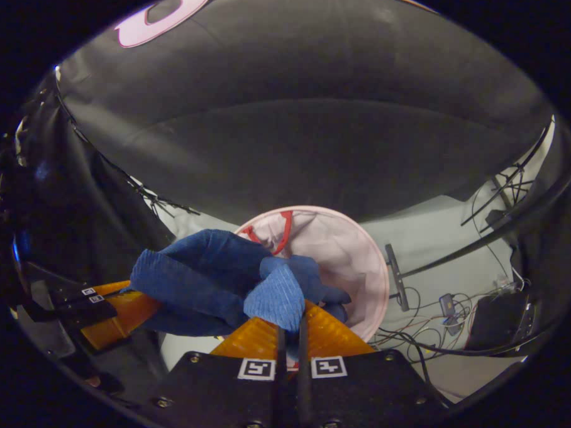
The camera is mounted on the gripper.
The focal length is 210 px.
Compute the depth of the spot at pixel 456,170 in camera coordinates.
420 mm
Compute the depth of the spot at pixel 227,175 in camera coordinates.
596 mm
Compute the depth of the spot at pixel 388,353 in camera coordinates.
54 mm
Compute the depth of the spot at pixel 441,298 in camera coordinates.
602 mm
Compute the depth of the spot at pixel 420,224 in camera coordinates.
804 mm
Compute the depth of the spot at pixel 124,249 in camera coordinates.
758 mm
